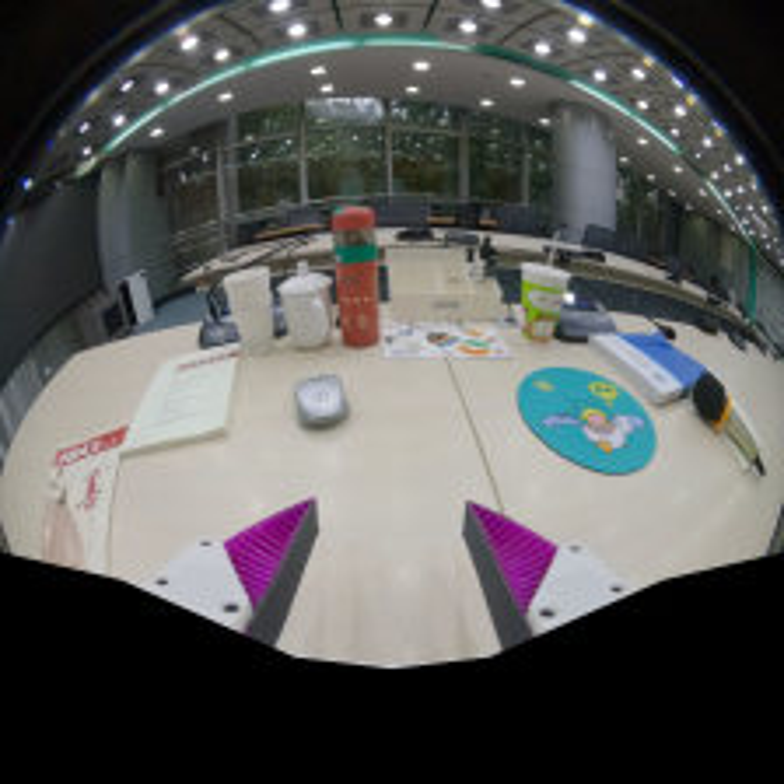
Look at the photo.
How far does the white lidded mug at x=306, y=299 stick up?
approx. 11.7 cm
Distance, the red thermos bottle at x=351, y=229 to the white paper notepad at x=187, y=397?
approx. 34.3 cm
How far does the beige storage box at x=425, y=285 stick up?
approx. 10.9 cm
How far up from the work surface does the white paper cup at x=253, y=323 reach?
approx. 8.8 cm
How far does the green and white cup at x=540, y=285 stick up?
approx. 13.2 cm
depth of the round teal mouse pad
approx. 33.5 cm
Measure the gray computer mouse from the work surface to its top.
approx. 2.9 cm
